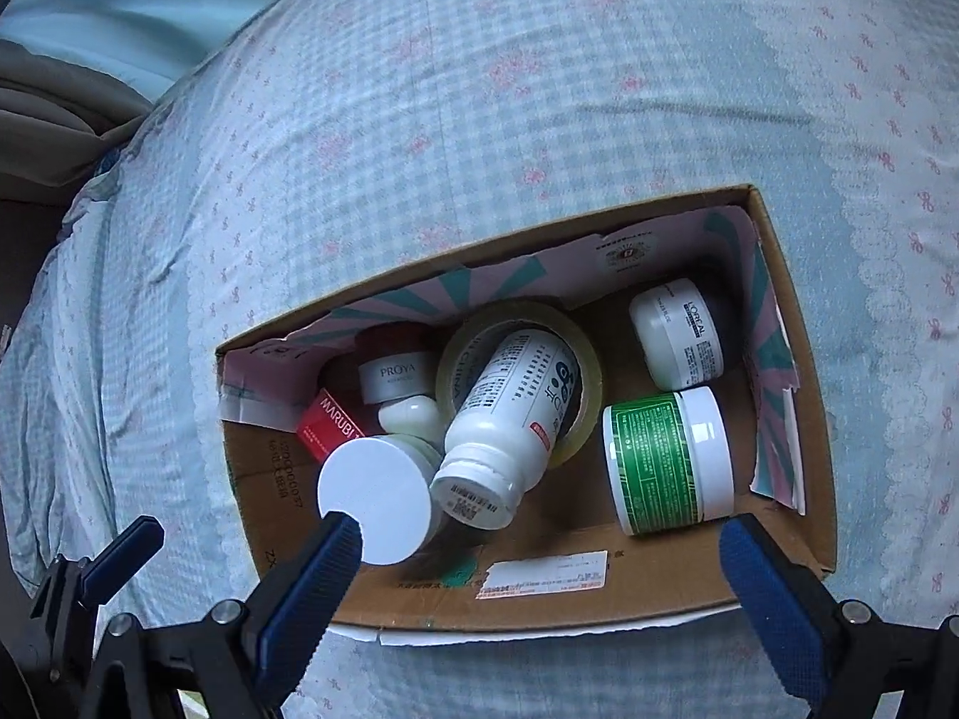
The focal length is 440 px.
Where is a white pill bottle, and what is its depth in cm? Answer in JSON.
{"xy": [501, 434], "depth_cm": 18.5}
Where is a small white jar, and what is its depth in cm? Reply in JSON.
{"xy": [664, 447], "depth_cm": 18.3}
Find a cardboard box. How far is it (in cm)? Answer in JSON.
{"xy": [656, 578], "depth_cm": 17.6}
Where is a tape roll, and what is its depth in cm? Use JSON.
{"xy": [478, 337], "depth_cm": 23.9}
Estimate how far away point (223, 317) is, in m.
0.342
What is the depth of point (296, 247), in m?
0.313
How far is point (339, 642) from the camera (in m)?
0.315
